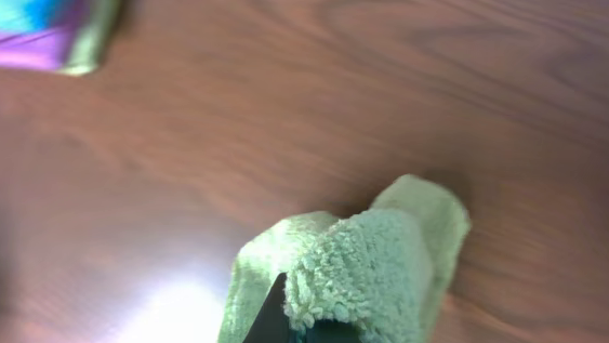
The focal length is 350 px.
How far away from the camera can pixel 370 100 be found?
1.178 feet

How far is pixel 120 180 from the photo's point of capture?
37.8cm

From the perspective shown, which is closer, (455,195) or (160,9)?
(455,195)

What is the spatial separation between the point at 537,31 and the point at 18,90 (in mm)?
591

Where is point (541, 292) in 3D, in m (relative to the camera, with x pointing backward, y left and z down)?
(-0.305, -0.203, 0.104)

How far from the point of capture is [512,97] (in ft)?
1.118

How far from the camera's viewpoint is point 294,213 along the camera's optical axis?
34.6 centimetres

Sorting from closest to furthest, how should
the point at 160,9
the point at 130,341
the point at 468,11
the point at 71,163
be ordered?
the point at 130,341
the point at 468,11
the point at 71,163
the point at 160,9

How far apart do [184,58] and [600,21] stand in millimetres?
429

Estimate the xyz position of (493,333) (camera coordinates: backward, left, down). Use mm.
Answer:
(-303, -162, 139)

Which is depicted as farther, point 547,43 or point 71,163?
point 71,163

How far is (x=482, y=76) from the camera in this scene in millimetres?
349

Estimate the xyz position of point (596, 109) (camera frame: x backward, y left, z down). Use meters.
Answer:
(-0.329, -0.270, -0.057)

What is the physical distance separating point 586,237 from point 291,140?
278 mm

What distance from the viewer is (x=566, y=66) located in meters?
0.340

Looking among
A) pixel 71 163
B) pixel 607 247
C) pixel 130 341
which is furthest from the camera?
pixel 71 163

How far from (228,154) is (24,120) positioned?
0.267 metres

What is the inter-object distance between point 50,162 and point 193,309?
0.242m

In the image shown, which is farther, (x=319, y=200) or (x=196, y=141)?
(x=196, y=141)

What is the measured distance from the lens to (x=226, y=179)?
1.189ft

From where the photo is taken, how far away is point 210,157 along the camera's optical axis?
36.9cm

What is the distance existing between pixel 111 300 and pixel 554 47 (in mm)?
509

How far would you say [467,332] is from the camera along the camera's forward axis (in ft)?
1.004
